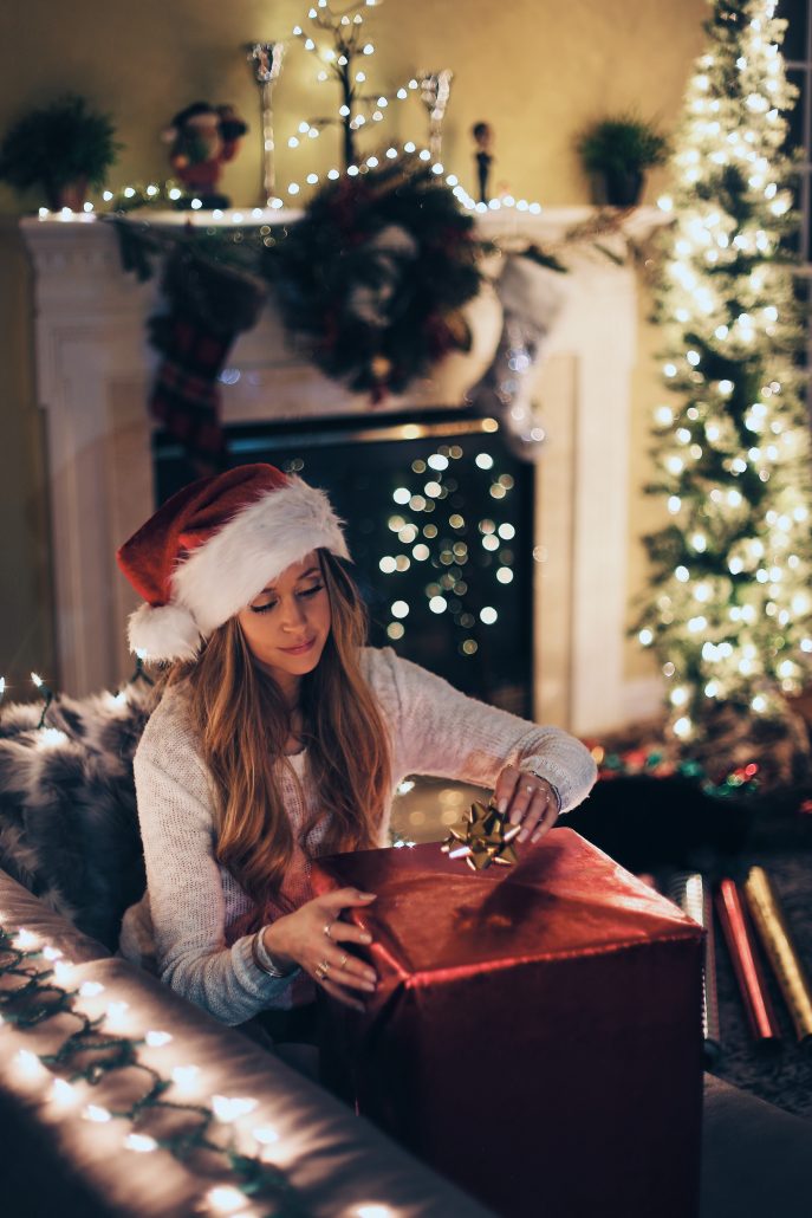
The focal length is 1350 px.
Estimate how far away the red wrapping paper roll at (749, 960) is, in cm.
292.4
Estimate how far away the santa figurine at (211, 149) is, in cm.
352.3
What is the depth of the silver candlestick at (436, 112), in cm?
391.0
